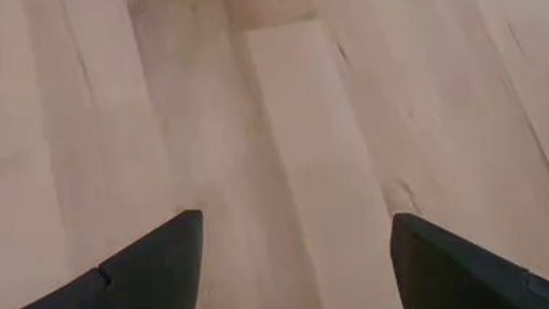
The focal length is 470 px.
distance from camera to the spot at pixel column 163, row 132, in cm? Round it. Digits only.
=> 21
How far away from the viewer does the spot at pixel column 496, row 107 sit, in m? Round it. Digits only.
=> 0.24
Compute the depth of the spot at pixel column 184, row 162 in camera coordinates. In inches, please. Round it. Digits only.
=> 8
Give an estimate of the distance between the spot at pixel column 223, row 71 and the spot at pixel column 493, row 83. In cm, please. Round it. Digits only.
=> 14
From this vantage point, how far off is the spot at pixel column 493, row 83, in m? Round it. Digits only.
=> 0.24
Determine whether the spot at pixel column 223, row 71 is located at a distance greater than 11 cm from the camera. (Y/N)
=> Y
